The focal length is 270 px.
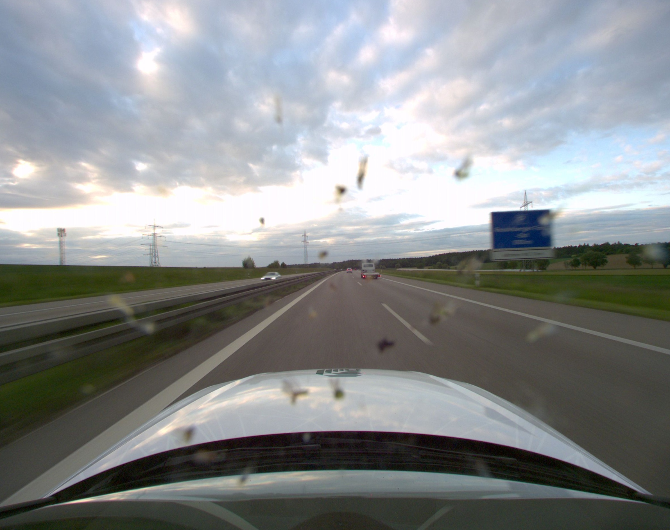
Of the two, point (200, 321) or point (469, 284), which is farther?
point (469, 284)

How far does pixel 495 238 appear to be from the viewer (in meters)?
18.1

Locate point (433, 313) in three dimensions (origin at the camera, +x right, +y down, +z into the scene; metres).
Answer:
(3.20, 1.57, 8.85)

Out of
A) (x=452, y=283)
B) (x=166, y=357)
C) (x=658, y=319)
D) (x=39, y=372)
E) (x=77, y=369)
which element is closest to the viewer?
(x=39, y=372)

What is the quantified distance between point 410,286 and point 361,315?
13.4 meters

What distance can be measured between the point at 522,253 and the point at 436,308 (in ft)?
39.5

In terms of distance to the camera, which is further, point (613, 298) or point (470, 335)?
point (613, 298)

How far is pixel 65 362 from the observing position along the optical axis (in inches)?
135

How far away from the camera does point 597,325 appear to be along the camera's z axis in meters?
6.81

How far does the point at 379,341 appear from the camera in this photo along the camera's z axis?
220 inches

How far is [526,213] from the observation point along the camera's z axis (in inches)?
708

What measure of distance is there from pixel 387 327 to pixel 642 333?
5.48 m

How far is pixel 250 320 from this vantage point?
8199mm

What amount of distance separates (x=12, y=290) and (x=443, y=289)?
30611 mm

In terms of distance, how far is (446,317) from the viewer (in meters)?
8.13

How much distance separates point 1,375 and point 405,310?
9105 millimetres

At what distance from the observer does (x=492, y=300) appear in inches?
464

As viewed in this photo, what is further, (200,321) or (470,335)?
(200,321)

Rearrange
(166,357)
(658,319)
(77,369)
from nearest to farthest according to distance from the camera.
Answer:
(77,369) < (166,357) < (658,319)

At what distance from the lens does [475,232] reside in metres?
18.7

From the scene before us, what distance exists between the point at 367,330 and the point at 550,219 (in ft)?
59.3

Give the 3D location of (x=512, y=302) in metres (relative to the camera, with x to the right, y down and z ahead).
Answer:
(7.23, 1.52, 11.15)

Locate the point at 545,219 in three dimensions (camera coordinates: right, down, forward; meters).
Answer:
(13.80, -2.93, 17.93)
